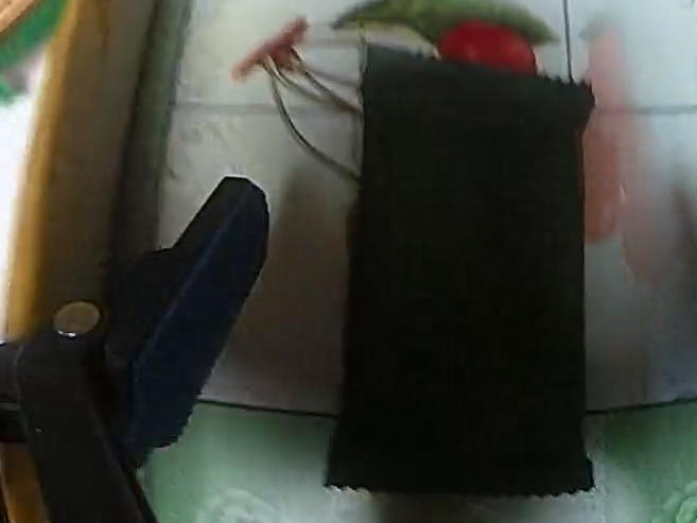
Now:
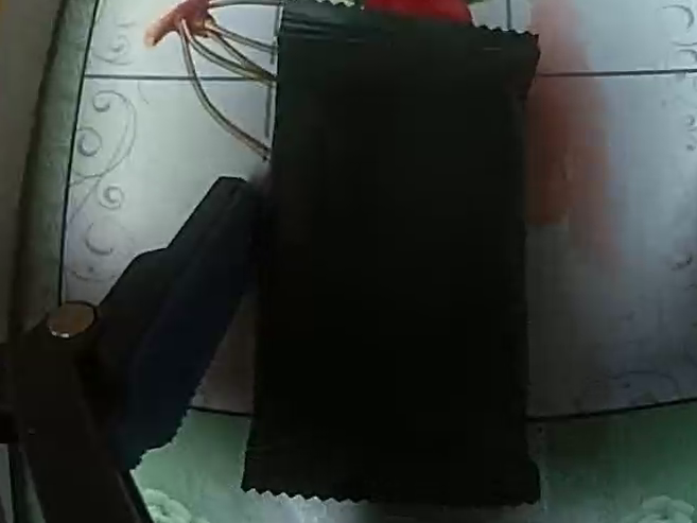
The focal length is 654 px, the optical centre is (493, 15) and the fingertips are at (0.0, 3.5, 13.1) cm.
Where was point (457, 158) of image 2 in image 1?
[529, 184]
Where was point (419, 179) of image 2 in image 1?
[497, 203]
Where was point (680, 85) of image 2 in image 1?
out of view
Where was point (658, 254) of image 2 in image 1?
out of view
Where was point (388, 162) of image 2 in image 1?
[470, 188]
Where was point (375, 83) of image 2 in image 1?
[456, 118]
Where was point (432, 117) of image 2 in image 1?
[507, 148]
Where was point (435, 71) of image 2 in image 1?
[503, 109]
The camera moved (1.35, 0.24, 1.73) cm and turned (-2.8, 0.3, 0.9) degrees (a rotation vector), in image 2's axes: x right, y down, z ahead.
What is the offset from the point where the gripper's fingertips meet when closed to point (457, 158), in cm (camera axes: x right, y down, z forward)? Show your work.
Same point in image 1: (529, 184)
Lens distortion: small
Corrected for the turn = (529, 184) rotated by (2.8, -0.3, -0.9) degrees = (528, 150)
Disparity in x = 528 − 457 = 71 px
Pixels from centre = 528 − 493 = 35 px
Depth = (focal length × move right − pixels from centre × move ahead) ÷ disparity = (654 × 1.35 − 35 × 1.73) ÷ 71 = (882.9 − 60.55) ÷ 71 = 822.35 ÷ 71 = 11.6 cm
Right of the camera = (x − centre x) × depth ÷ focal length = (457 − 493) × 11.6 ÷ 654 = -0.6 cm
Down from the camera = (y − centre y) × depth ÷ focal length = (158 − 15) × 11.6 ÷ 654 = 2.5 cm
From the fingertips = (right, down, depth) − fingertips = (-0.6, 2.5, 11.6) − (0.0, 3.5, 13.1) = (-0.6, -1.0, -1.5) cm
Would the fingertips close on that exact spot? maybe
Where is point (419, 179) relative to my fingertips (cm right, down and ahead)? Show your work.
Same point in image 1: (497, 203)
Lens distortion: small
Corrected for the turn = (497, 203) rotated by (2.8, -0.3, -0.9) degrees = (496, 169)
Disparity in x = 496 − 419 = 77 px
Pixels from centre = 496 − 493 = 3 px
Depth = (focal length × move right − pixels from centre × move ahead) ÷ disparity = (654 × 1.35 − 3 × 1.73) ÷ 77 = (882.9 − 5.19) ÷ 77 = 877.71 ÷ 77 = 11.4 cm
Right of the camera = (x − centre x) × depth ÷ focal length = (419 − 493) × 11.4 ÷ 654 = -1.3 cm
Down from the camera = (y − centre y) × depth ÷ focal length = (179 − 15) × 11.4 ÷ 654 = 2.9 cm
From the fingertips = (right, down, depth) − fingertips = (-1.3, 2.9, 11.4) − (0.0, 3.5, 13.1) = (-1.3, -0.6, -1.7) cm
Would the fingertips close on that exact spot? yes
